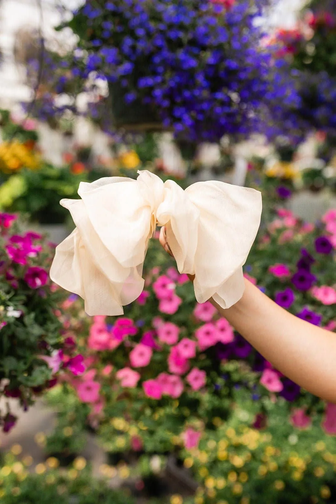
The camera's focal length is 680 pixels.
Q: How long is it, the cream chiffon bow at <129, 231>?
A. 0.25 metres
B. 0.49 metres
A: A
